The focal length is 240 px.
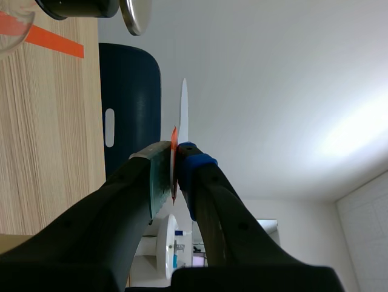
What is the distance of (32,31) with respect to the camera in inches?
10.91

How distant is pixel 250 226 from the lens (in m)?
0.07

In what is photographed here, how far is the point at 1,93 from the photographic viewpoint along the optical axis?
23.1 cm

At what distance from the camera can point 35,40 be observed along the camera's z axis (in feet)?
0.92

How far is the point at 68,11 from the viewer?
0.10 metres

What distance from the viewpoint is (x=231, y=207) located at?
0.07 meters

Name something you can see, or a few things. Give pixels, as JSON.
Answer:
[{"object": "cap", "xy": [135, 13]}, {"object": "plate", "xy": [183, 113]}]
